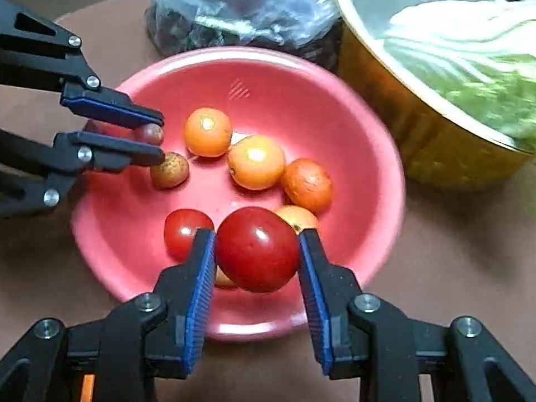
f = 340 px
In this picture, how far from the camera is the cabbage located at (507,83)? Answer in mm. Depth: 163 mm.
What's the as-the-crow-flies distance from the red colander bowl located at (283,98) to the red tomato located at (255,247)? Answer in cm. It comes to 17.2 cm.
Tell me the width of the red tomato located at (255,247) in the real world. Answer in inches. 1.2 in or so.
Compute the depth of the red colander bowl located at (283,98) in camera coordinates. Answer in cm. It's roughly 26.1 cm from the lens.
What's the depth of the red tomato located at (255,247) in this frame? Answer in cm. Its depth is about 10.6 cm.
